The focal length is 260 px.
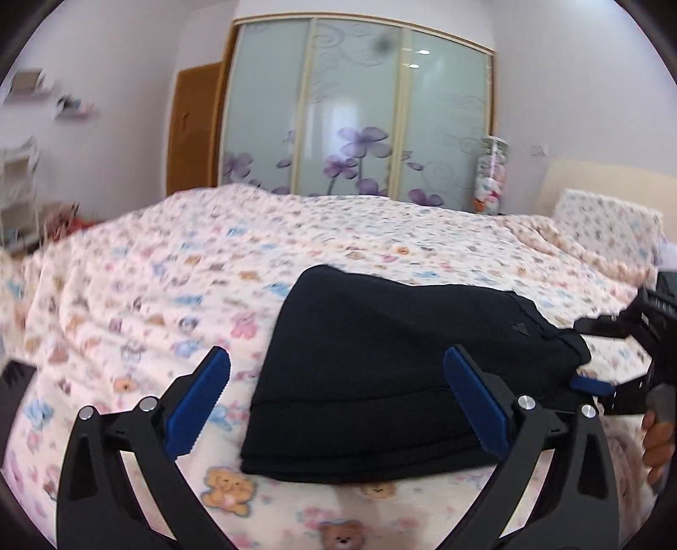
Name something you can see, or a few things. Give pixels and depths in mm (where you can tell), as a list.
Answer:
- folded black pants (393,372)
- teddy-bear blanket (139,296): 307 mm

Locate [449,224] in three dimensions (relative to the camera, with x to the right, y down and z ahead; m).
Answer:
(0.474, -0.220, 1.023)

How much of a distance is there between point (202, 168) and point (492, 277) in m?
2.600

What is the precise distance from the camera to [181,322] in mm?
266

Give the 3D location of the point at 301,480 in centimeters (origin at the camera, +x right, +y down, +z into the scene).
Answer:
(-2.3, 12.6, 12.3)

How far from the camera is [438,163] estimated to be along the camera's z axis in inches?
80.35

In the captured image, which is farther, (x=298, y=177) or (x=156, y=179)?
(x=156, y=179)

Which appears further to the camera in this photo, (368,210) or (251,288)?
(368,210)

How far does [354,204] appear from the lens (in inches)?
46.74

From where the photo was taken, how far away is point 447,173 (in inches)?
81.46

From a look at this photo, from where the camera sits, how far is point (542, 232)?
93.7 cm

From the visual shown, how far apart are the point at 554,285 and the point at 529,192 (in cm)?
144.7

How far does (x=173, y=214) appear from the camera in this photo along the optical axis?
648mm

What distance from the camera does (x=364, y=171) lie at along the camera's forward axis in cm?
210.4

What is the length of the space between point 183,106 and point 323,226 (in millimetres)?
3054

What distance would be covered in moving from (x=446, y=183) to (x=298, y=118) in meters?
1.430

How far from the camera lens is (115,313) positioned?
0.255 metres

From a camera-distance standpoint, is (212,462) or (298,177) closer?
(212,462)
